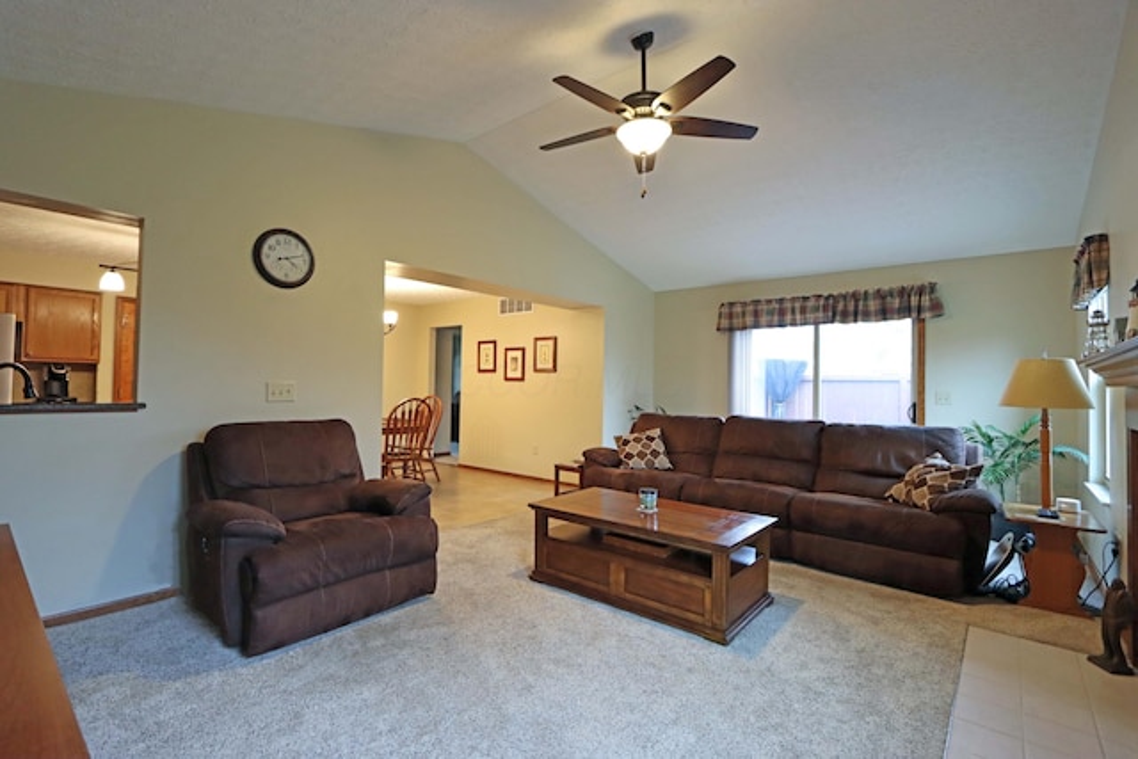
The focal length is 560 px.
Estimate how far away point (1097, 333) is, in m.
2.802
